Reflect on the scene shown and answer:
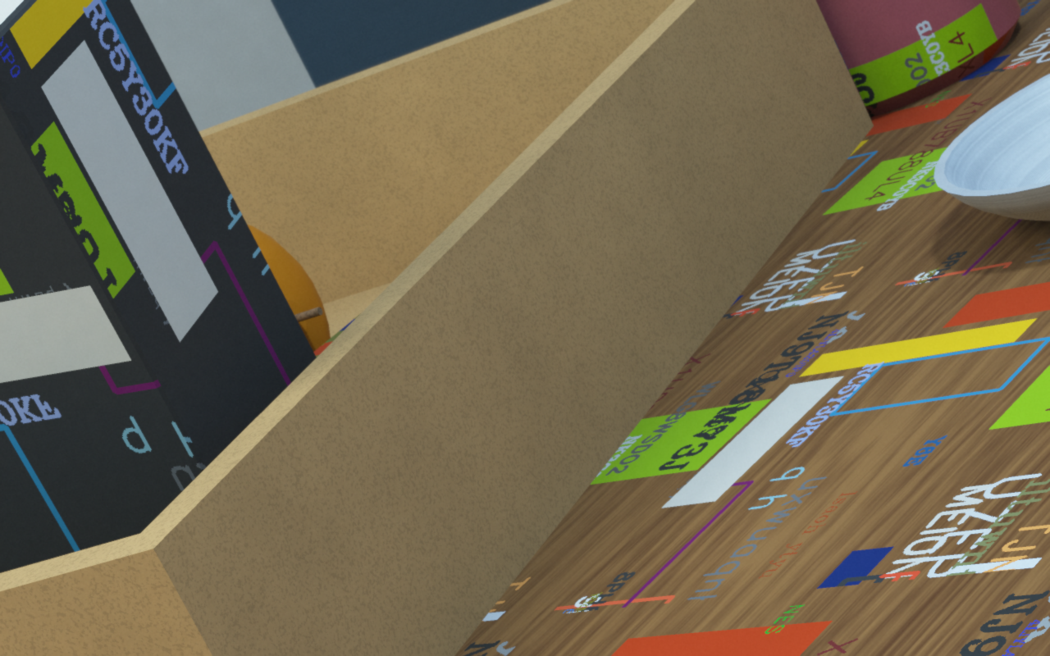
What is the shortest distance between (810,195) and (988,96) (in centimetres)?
6.8

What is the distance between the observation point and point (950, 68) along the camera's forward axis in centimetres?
101.0

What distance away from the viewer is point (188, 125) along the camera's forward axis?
2.484ft

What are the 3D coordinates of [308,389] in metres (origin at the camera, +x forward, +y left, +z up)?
(0.735, 0.051, -0.014)

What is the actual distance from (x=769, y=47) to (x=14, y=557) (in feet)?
1.010

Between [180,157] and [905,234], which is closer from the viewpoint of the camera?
[180,157]

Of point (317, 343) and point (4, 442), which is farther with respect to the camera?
point (317, 343)

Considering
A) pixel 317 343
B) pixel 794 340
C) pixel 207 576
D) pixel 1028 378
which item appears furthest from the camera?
pixel 317 343

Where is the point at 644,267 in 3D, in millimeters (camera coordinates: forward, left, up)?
(873, -33, 17)

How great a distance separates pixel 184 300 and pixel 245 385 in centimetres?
2.9

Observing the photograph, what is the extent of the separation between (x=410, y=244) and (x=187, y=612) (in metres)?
0.429

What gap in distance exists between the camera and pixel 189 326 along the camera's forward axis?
0.746 m

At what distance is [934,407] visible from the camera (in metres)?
0.758

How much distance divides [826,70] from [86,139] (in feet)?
1.113

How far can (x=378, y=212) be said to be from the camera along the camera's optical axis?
1.096 meters

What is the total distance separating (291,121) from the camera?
109.3 centimetres

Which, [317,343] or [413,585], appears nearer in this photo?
[413,585]

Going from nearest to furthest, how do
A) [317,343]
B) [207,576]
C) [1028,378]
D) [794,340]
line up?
[207,576]
[1028,378]
[794,340]
[317,343]

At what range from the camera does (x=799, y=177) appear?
96.3 cm

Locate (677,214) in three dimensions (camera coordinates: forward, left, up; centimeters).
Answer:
(89.6, -4.4, 3.2)

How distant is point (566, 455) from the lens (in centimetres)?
81.7

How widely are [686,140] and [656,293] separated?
5.8 cm

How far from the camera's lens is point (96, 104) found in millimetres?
728
